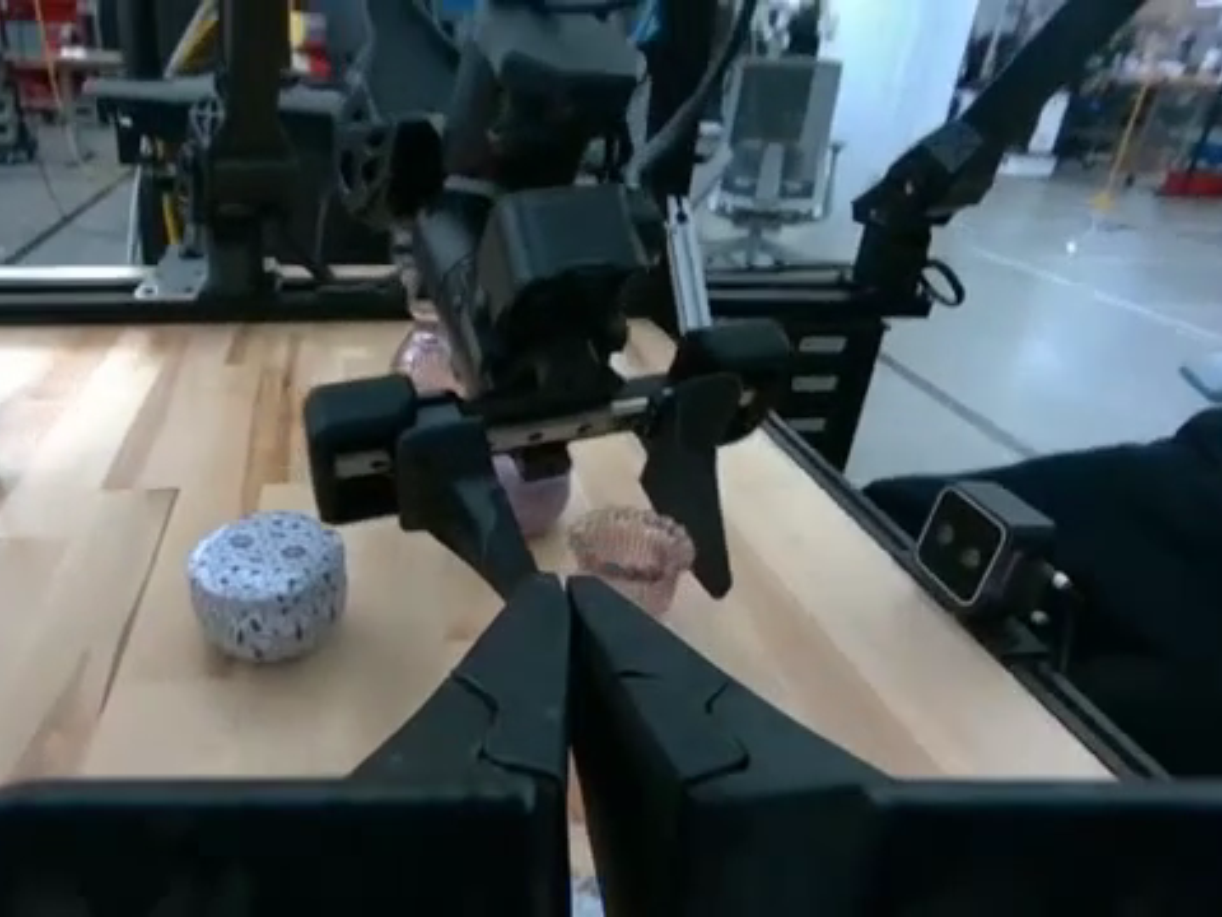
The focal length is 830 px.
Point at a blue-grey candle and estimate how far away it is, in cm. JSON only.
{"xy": [273, 584], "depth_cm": 32.4}
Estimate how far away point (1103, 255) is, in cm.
363.7
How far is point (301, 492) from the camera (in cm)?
47.3
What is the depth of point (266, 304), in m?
0.717
